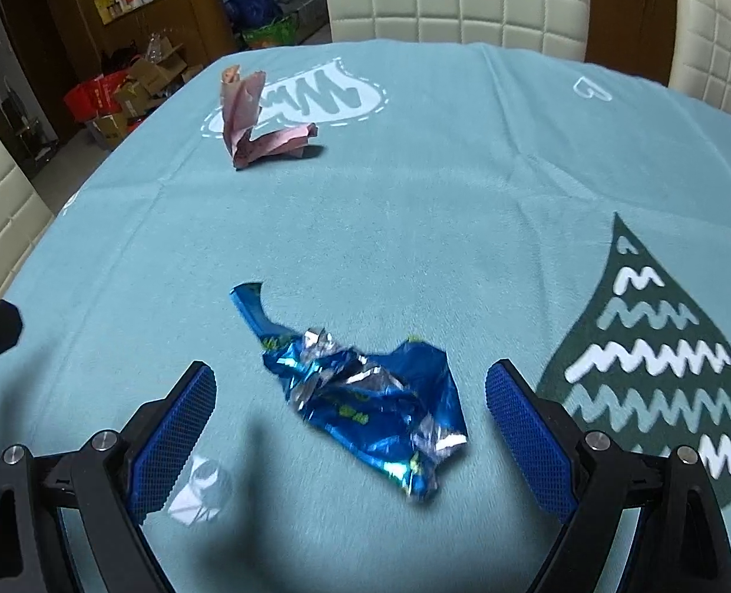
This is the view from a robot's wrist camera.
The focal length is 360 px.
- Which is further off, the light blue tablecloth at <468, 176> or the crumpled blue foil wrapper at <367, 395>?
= light blue tablecloth
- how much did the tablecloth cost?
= i can't tell its price from a photo.
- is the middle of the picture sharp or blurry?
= fairly sharp
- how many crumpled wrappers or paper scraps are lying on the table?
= there are two of them on the table.
